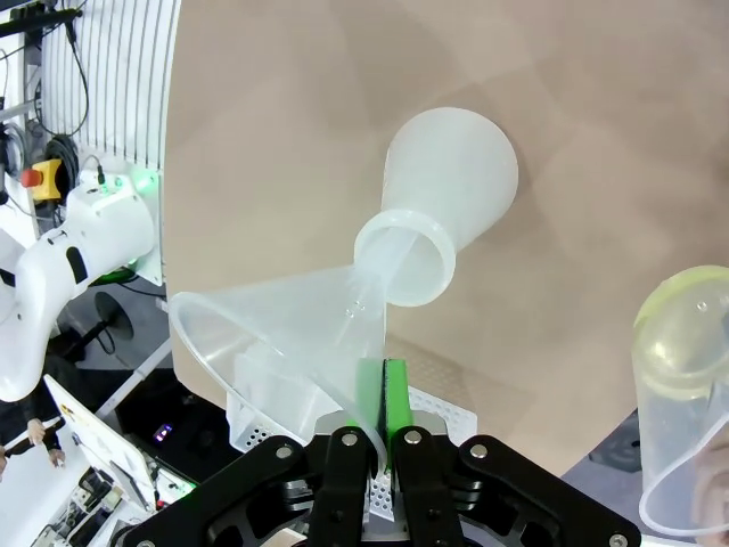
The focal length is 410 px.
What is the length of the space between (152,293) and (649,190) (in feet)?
7.269

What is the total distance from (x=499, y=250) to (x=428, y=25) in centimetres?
19.3

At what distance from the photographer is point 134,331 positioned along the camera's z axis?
7.351ft

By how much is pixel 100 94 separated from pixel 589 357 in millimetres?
812

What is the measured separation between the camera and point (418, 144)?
0.827 ft

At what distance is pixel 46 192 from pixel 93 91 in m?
0.234

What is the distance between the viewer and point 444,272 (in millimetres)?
184

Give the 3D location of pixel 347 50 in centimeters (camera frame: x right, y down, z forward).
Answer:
(-1.4, -18.4, 29.5)

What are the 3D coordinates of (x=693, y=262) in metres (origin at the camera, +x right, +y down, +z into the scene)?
(0.285, -0.016, 0.279)

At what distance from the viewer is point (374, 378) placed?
131 mm

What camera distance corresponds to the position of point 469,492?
0.093 metres

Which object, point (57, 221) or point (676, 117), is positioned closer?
point (676, 117)

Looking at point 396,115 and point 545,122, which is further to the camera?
point 396,115

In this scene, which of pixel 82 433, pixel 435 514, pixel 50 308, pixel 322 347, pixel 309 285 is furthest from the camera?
pixel 82 433

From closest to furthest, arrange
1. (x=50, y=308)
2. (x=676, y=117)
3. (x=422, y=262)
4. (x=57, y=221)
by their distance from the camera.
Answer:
(x=422, y=262)
(x=676, y=117)
(x=50, y=308)
(x=57, y=221)

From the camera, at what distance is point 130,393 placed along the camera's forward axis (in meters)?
1.542

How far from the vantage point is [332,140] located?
34.1 centimetres

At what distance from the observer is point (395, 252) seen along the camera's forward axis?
7.46 inches

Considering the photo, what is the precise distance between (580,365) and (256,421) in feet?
1.444

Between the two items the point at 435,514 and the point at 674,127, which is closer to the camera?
the point at 435,514

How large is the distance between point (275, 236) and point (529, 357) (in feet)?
0.934

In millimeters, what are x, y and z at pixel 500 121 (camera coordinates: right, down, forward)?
(103, -122, 288)

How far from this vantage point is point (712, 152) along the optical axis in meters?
0.229
